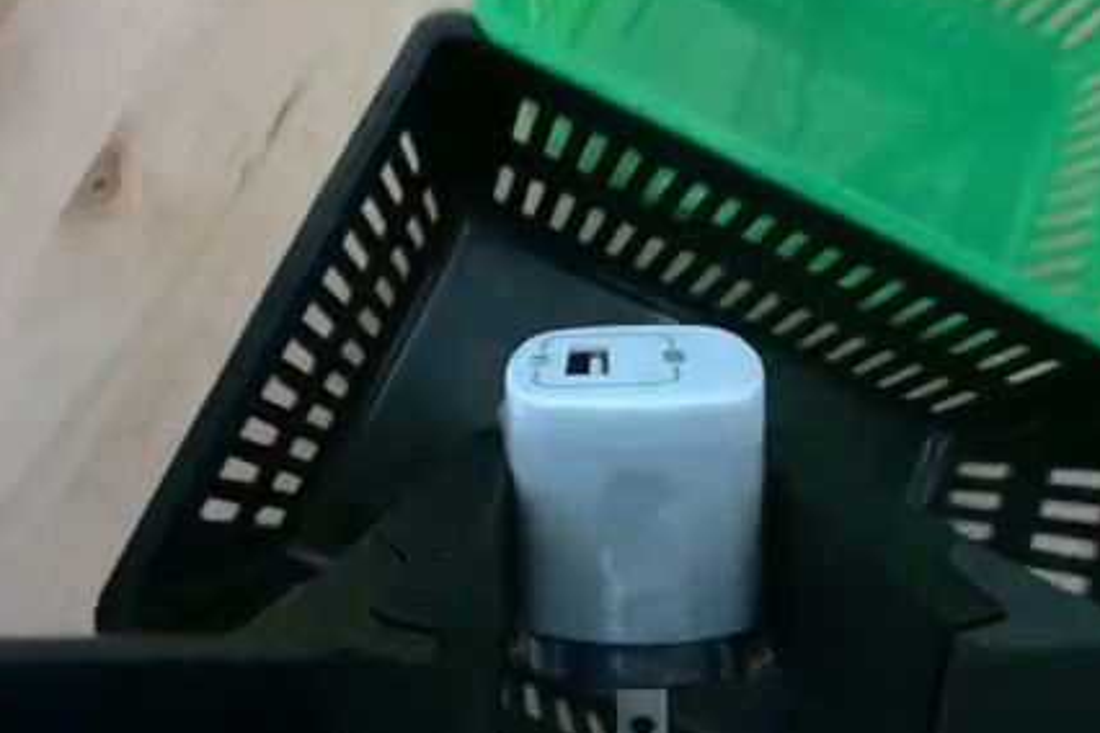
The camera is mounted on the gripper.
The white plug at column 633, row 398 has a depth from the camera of 0.08 m.
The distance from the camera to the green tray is 0.22 m.
